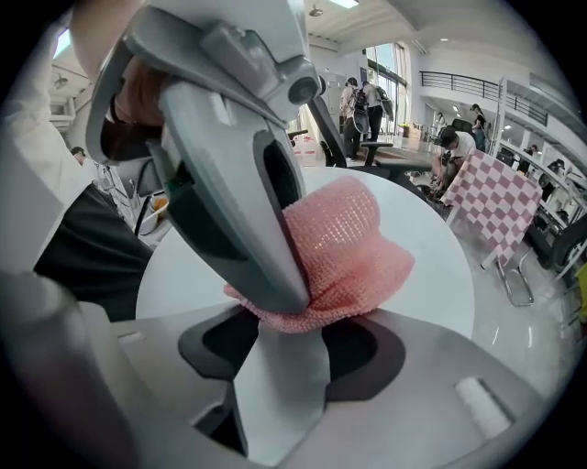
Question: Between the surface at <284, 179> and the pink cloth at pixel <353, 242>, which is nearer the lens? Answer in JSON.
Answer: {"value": "pink cloth at pixel <353, 242>"}

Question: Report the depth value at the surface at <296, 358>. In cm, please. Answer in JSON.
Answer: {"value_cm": 8.1}

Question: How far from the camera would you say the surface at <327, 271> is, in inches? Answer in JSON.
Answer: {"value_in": 2.7}

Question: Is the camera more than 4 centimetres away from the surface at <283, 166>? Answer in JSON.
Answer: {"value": true}

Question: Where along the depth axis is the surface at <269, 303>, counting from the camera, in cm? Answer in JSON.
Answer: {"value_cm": 6.7}

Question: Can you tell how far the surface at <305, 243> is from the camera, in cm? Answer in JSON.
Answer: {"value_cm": 6.8}

